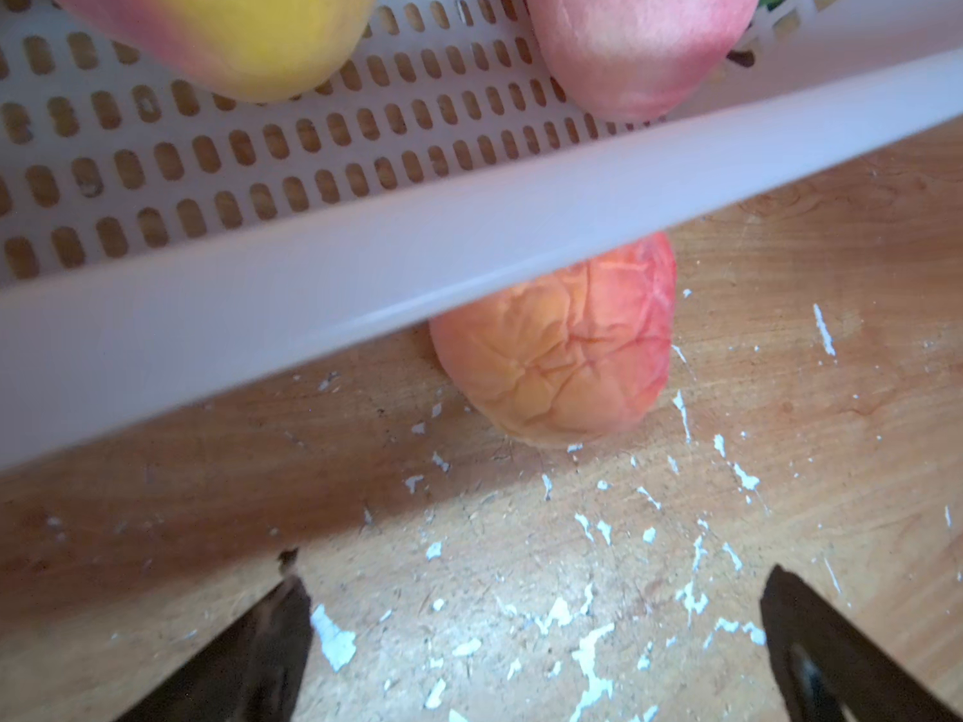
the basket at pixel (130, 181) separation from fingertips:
14.6 cm
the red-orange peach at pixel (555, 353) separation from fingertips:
5.2 cm
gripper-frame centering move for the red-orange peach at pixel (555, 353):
0.8 cm right, then 4.2 cm up
